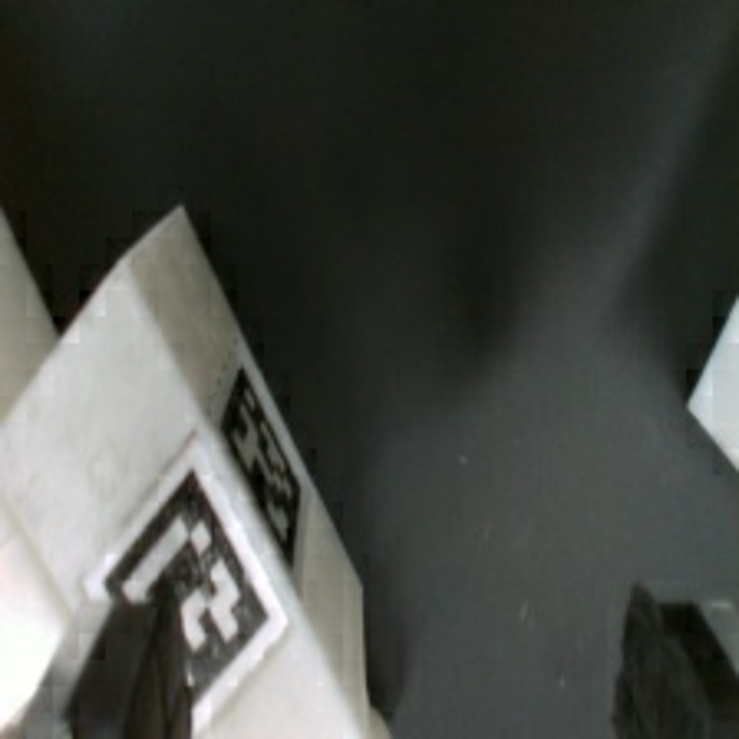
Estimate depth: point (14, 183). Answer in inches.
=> around 4.1 in
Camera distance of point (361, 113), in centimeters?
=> around 10.5 cm
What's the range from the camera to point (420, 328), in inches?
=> around 4.5 in
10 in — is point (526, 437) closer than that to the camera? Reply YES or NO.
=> YES
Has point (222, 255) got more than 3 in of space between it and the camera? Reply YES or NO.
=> YES
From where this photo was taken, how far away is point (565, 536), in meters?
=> around 0.123 m
